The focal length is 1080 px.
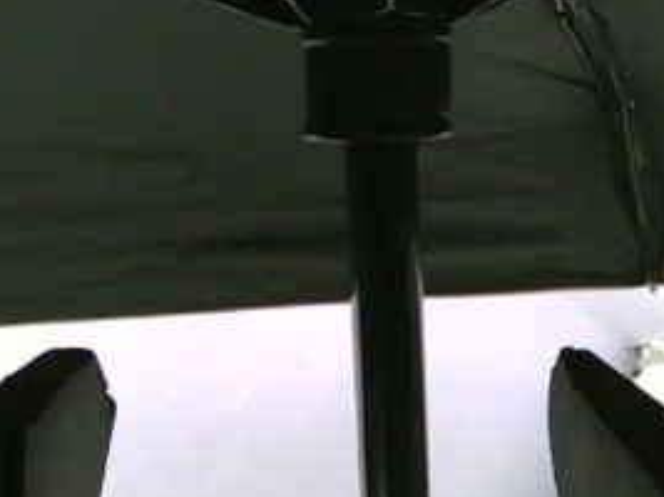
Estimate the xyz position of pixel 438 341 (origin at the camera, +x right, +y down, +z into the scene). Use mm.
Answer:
(90, 77, 900)

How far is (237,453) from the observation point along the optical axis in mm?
814

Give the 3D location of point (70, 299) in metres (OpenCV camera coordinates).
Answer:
(-0.108, 0.021, 0.452)

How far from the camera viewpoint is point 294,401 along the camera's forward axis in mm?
839

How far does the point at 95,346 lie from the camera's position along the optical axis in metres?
0.79

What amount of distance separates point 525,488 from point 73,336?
393 millimetres

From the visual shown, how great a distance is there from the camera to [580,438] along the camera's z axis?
4.92 inches

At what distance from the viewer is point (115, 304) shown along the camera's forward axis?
1.489 ft

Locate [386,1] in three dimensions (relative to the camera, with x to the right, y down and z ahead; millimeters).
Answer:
(8, -36, 156)

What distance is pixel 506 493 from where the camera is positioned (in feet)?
2.94

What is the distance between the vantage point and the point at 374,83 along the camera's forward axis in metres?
0.16

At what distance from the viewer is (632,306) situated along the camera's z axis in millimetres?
918

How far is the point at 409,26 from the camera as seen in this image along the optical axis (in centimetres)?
15.7
